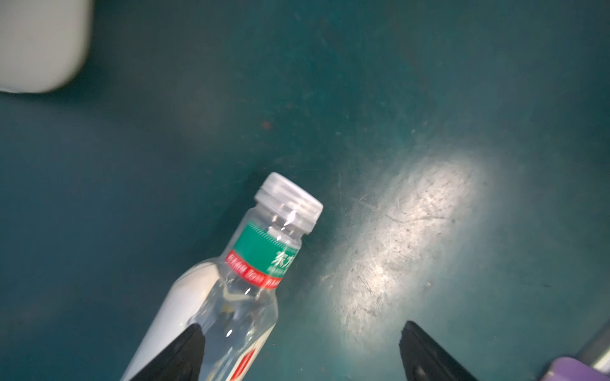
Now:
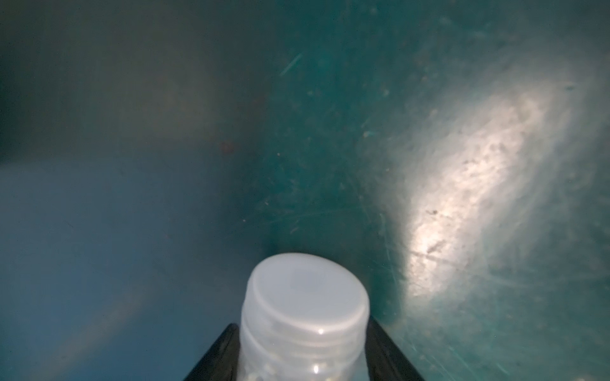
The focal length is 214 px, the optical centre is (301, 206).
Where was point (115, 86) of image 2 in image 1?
[211, 79]
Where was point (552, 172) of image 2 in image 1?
[409, 162]
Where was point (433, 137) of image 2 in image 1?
[365, 139]
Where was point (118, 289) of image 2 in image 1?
[146, 210]
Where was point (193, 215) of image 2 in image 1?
[232, 160]
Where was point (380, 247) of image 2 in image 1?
[337, 192]
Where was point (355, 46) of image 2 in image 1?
[336, 94]
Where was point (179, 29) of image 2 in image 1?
[258, 64]
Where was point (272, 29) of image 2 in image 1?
[303, 77]
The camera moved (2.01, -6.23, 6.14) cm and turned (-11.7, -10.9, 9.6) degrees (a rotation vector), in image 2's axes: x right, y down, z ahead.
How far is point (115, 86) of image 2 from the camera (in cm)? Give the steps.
In image 1: (211, 79)
Lens distortion: small, but non-square pixels can throw off triangulation
Depth: about 8.3 cm
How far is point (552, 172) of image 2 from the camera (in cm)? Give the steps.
In image 1: (409, 162)
Lens distortion: small
With the camera's turn undone = (409, 162) rotated by (11.7, 10.9, -9.6) degrees = (463, 79)
Shift in y = 79 - 172 = -93 px
Pixels from centre = 79 - 206 = -127 px
Depth = (focal length * move down - pixels from centre * move ahead) / shift = (214 * (-6.23) - (-127) * 6.14) / (-93) = (-1333.22 - (-779.78)) / (-93) = -553.44 / (-93) = 6.0 cm
